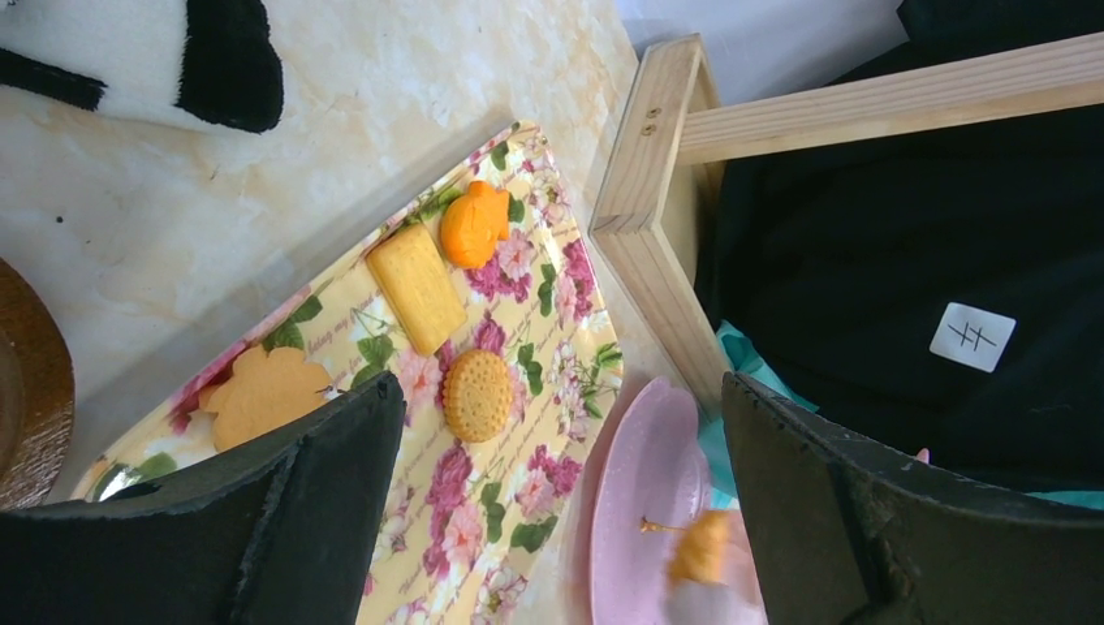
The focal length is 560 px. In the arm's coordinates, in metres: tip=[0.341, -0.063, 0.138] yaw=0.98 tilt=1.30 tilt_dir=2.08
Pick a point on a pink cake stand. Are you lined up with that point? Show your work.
Pink cake stand: at (654, 487)
Where the gripper would land if lowered vertically: (311, 390)
Error right in the picture ~ 0.375 m
Error up in the picture ~ -0.078 m
Picture right, in the arm's axes = (cos(yaw), sin(yaw)) = (cos(0.98), sin(0.98)) = (0.557, 0.830)
Picture up, in the arm's axes = (-sin(yaw), cos(yaw)) = (-0.830, 0.557)
Move = error right * picture right + error up * picture up = 0.375 * (0.557, 0.830) + (-0.078) * (-0.830, 0.557) = (0.274, 0.268) m
Target = tip + move = (0.341, -0.063) + (0.274, 0.268) = (0.615, 0.205) m
Distance to move = sqrt(0.274**2 + 0.268**2) = 0.383 m
Lined up (within 0.02 m)? 0.383 >= 0.02, so no
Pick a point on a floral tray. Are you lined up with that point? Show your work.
Floral tray: at (477, 495)
Where the gripper would land if lowered vertically: (311, 390)
Error right in the picture ~ 0.116 m
Error up in the picture ~ -0.052 m
Picture right, in the arm's axes = (cos(yaw), sin(yaw)) = (cos(0.98), sin(0.98)) = (0.557, 0.830)
Picture up, in the arm's axes = (-sin(yaw), cos(yaw)) = (-0.830, 0.557)
Move = error right * picture right + error up * picture up = 0.116 * (0.557, 0.830) + (-0.052) * (-0.830, 0.557) = (0.108, 0.067) m
Target = tip + move = (0.341, -0.063) + (0.108, 0.067) = (0.449, 0.004) m
Distance to move = sqrt(0.108**2 + 0.067**2) = 0.127 m
Lined up (within 0.02 m)? 0.127 >= 0.02, so no
